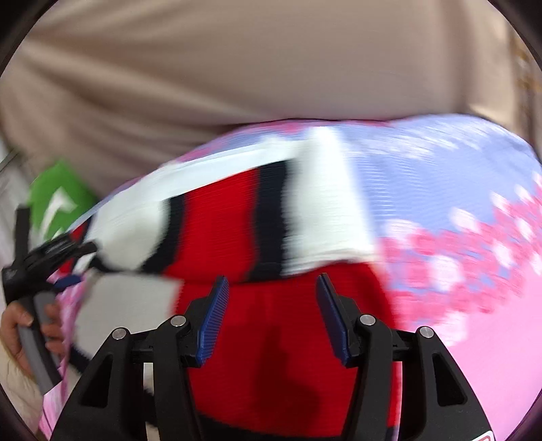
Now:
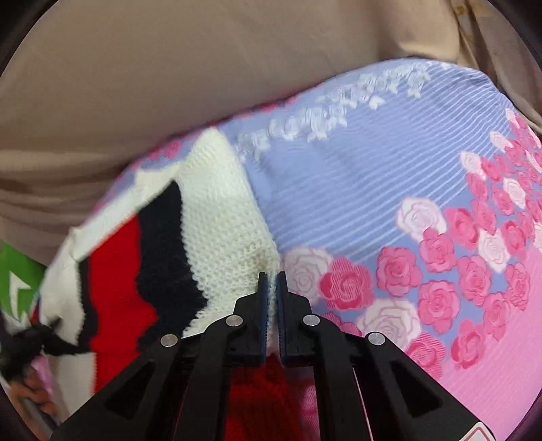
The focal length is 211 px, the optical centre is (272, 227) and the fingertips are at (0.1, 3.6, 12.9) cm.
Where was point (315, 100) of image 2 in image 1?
[410, 131]
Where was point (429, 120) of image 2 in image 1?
[483, 169]
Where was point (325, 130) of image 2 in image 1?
[417, 155]
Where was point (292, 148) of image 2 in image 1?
[394, 160]
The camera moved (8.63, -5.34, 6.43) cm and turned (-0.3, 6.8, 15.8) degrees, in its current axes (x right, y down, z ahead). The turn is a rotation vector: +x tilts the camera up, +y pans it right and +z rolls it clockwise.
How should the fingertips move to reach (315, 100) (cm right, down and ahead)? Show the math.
Same point in image 1: (410, 131)
Lens distortion: too large to triangulate
Estimated depth ~ 21.3 cm
Right of the camera ~ 5.2 cm
Down from the camera ~ -15.1 cm
Offset = (right, down, depth) - fingertips = (5.2, -15.1, 21.3) - (0.1, 3.6, 12.9) = (5.1, -18.7, 8.4) cm
Is that point where the fingertips would close? no
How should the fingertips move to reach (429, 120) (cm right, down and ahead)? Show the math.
Same point in image 1: (483, 169)
Lens distortion: too large to triangulate
Estimated depth ~ 15.4 cm
Right of the camera ~ 16.6 cm
Down from the camera ~ -11.4 cm
Offset = (right, down, depth) - fingertips = (16.6, -11.4, 15.4) - (0.1, 3.6, 12.9) = (16.5, -15.0, 2.5) cm
Is that point where the fingertips would close? no
